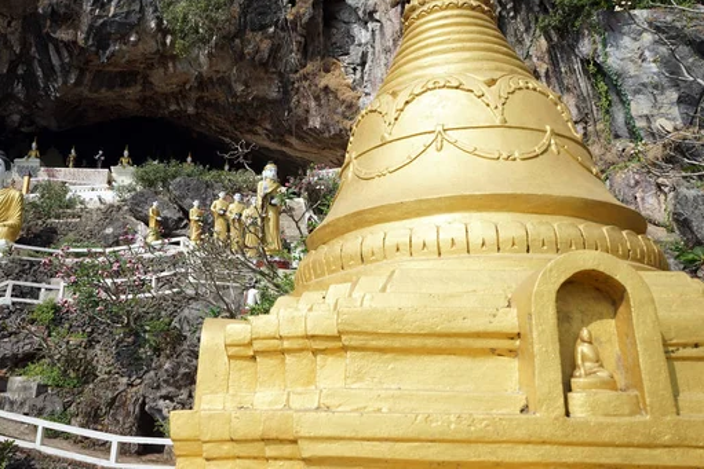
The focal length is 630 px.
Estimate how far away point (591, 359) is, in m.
2.254
